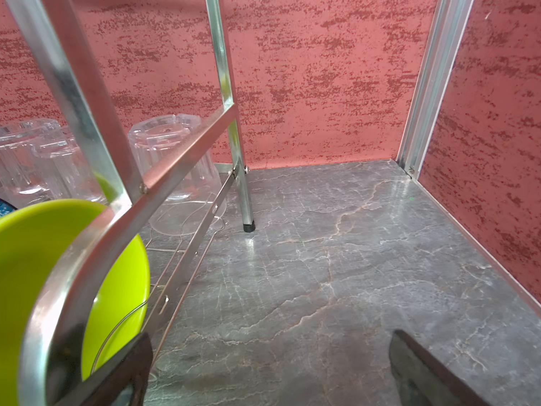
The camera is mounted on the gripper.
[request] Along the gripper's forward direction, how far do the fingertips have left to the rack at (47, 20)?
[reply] around 2.2 centimetres
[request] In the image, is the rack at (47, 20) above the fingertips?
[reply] yes
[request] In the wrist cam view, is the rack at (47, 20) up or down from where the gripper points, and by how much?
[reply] up 10.1 centimetres
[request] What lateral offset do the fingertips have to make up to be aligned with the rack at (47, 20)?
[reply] left 6.0 centimetres
